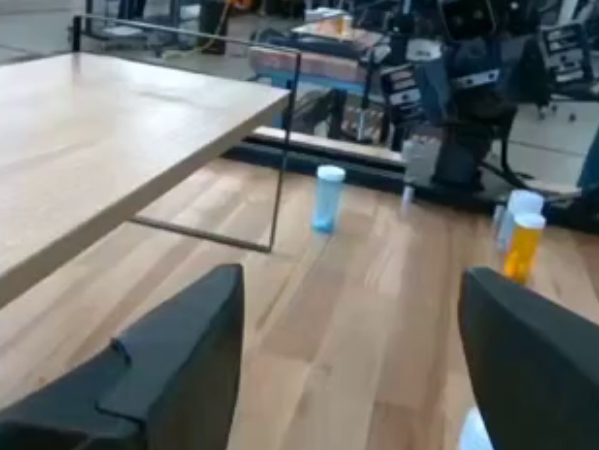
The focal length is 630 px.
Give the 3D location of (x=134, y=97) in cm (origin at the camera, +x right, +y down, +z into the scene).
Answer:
(-11.1, -8.6, 42.1)

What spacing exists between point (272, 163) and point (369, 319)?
1.160 ft

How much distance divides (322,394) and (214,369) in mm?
328

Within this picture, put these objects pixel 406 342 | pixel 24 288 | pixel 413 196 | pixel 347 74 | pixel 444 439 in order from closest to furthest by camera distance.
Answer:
pixel 24 288
pixel 444 439
pixel 406 342
pixel 413 196
pixel 347 74

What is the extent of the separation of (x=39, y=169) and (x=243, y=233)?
0.33 m

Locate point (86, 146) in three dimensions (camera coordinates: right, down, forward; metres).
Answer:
(-0.108, -0.040, 0.318)

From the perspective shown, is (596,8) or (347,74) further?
(347,74)

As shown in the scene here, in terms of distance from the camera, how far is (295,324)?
18.31 inches

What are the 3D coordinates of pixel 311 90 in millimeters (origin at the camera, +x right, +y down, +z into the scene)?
(37, -429, 1978)

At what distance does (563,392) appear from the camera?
0.245 feet

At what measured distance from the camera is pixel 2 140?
0.30m

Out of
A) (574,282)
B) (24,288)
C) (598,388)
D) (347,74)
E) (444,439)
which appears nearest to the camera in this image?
(598,388)

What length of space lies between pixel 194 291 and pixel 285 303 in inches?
15.72

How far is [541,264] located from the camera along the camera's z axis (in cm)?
62.1

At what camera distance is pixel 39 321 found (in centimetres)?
42.4

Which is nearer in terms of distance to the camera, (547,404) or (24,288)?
(547,404)

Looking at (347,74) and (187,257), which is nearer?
(187,257)

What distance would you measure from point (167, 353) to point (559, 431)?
4.8cm

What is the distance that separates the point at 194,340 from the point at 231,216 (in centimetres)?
55.8

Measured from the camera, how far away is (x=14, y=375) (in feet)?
1.22

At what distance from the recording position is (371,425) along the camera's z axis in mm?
377

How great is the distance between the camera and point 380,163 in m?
0.81

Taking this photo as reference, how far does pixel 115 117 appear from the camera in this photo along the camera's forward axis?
375 millimetres
